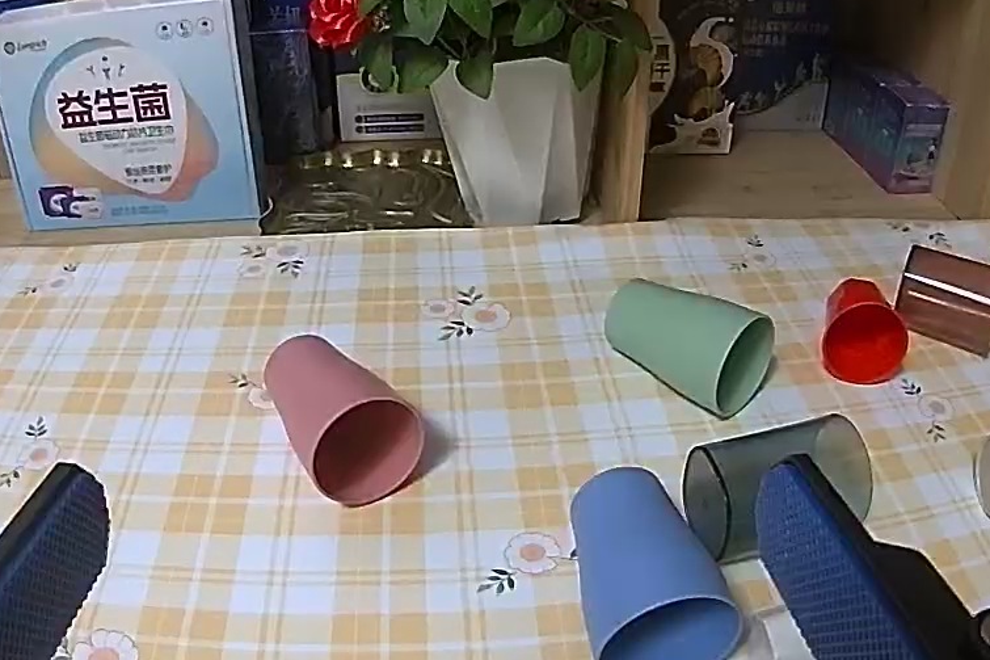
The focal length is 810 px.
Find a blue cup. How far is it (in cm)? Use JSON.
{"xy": [677, 643], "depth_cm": 34.2}
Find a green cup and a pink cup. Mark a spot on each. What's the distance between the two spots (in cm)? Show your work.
Green cup: at (706, 347), depth ~ 48.3 cm
Pink cup: at (378, 448), depth ~ 47.9 cm
Difference in the image plane ~ 21.3 cm
Depth difference = 48.3 - 47.9 = 0.4 cm
Straight-line distance = sqrt(difference in the image plane**2 + depth difference**2) = sqrt(21.3**2 + 0.4**2) = 21.3 cm
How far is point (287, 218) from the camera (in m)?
0.822
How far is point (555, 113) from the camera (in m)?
0.689
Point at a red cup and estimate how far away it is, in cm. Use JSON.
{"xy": [866, 335], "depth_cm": 53.0}
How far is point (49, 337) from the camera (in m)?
0.602
